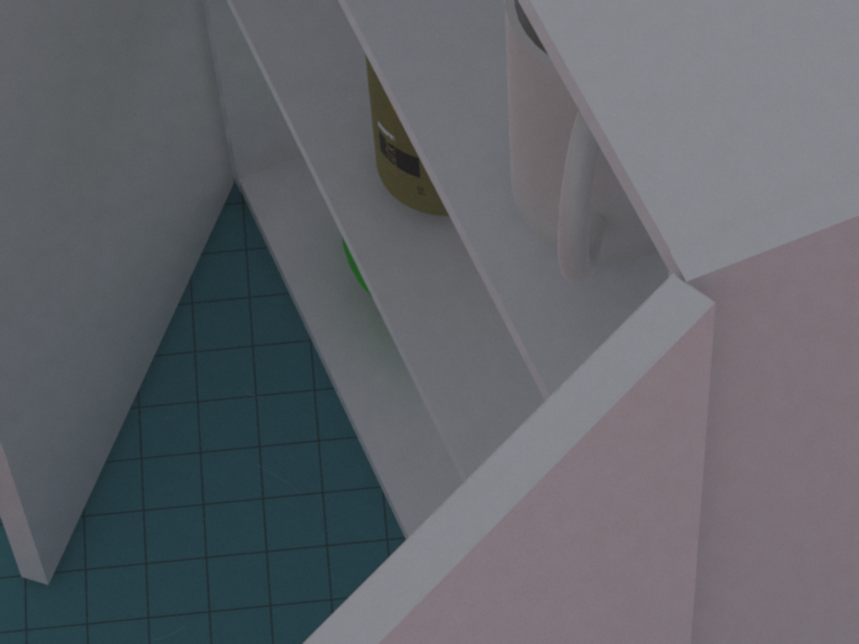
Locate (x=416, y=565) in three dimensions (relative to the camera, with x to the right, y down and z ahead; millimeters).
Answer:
(-3, 60, 733)

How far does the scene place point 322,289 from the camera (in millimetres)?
1493

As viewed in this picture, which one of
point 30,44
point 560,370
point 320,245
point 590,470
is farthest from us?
point 320,245

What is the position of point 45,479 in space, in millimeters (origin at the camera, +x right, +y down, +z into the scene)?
(-177, 72, 1374)

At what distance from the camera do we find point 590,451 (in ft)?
2.50

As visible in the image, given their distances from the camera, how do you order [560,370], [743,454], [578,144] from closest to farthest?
1. [743,454]
2. [578,144]
3. [560,370]

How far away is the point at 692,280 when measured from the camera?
2.537 ft

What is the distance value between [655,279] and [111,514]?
49.9 cm

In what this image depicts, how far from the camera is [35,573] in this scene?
141.3 centimetres

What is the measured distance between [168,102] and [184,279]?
0.13 m

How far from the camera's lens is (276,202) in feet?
4.99

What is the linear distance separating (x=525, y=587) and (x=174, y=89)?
66.2cm

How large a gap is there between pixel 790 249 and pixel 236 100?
0.73m

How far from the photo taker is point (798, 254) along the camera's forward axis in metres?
0.79

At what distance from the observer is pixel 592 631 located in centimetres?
85.3

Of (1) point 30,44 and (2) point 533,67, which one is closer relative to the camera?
(2) point 533,67

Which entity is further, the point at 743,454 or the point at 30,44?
the point at 30,44

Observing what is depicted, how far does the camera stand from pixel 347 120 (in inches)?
51.17

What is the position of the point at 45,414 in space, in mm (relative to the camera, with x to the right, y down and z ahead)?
(-174, 42, 1350)

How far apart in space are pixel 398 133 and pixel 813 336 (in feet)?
1.39

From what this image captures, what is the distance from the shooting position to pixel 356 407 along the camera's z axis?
1.46m

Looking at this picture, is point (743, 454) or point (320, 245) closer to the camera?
point (743, 454)

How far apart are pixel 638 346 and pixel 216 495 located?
70.4 centimetres
